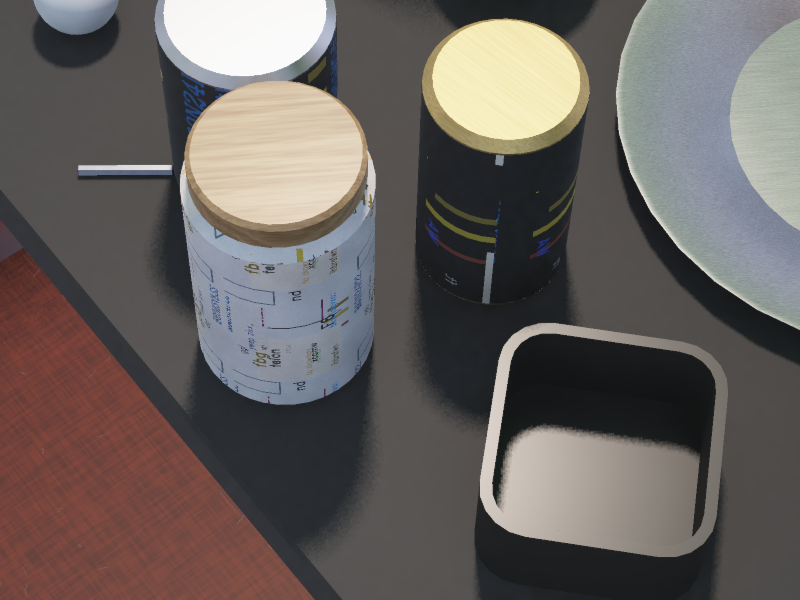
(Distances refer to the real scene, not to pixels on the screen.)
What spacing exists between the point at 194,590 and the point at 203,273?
95.4 cm

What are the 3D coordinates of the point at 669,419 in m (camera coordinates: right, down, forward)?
(0.113, 0.050, 0.905)

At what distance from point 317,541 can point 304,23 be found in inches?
8.27

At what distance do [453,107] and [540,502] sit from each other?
168 millimetres

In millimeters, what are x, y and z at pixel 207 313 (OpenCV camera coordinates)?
(-77, 5, 867)

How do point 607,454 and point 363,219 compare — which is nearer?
point 363,219

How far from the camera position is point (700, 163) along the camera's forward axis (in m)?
0.964

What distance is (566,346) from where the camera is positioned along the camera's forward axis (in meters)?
0.883

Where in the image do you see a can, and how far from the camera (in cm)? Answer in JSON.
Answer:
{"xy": [498, 158], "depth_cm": 83.6}

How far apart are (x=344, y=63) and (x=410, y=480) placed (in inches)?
8.51

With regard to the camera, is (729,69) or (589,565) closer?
(589,565)

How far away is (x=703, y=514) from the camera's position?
839 millimetres

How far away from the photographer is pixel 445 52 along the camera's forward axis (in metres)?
0.853

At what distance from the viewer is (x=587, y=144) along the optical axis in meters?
0.980

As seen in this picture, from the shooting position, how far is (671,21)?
999mm

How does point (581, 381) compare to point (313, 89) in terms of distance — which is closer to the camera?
point (313, 89)

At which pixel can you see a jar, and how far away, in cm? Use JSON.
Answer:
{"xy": [281, 240], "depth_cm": 79.8}

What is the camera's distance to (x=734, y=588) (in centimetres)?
87.0

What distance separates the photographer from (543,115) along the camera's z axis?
83.8cm
